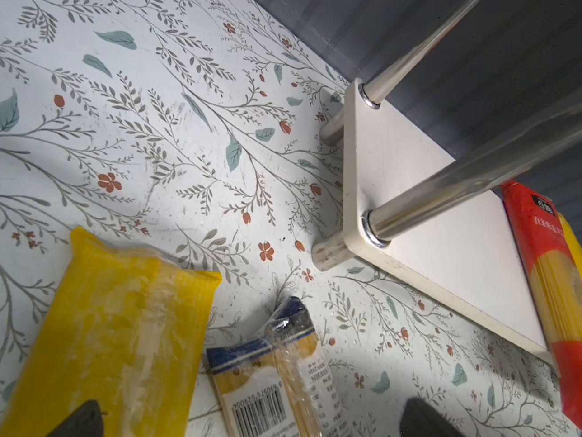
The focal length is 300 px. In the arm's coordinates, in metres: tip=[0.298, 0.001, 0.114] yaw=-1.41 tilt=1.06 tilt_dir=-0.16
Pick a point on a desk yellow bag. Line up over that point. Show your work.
Desk yellow bag: at (117, 348)
Spot straight below the gripper: (175, 421)
Gap right in the image ≈ -0.033 m
Gap up in the image ≈ 0.030 m
Image right, in the arm's axes = (cos(yaw), sin(yaw)) = (cos(-1.41), sin(-1.41)) = (0.160, -0.987)
Image up, in the arm's axes = (-sin(yaw), cos(yaw)) = (0.987, 0.160)
Move = gap right × image right + gap up × image up = -0.033 × (0.160, -0.987) + 0.030 × (0.987, 0.160) = (0.024, 0.037) m
Target = tip + move = (0.298, 0.001) + (0.024, 0.037) = (0.322, 0.038) m
Length of the move = √(0.024² + 0.037²) = 0.044 m
Already lined up (within 0.02 m)? 0.044 ≥ 0.02, so no
